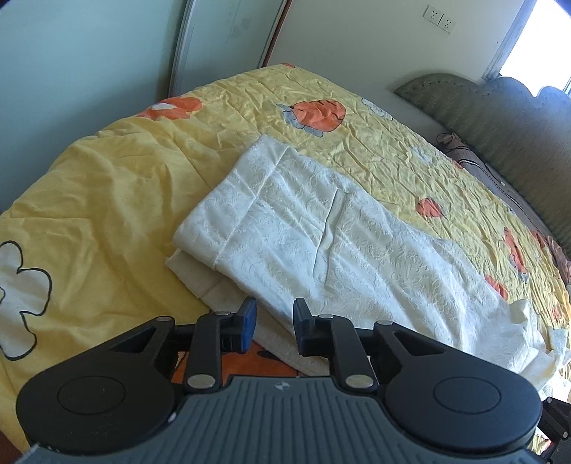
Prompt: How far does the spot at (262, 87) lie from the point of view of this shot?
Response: I'd say 46.4 centimetres.

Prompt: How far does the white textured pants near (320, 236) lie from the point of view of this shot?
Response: Around 22.3 centimetres.

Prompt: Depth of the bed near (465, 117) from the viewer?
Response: 116.1 centimetres.

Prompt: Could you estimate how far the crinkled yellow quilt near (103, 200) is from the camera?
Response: Its depth is about 18.8 centimetres.

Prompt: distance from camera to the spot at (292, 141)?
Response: It's roughly 37.0 centimetres from the lens.

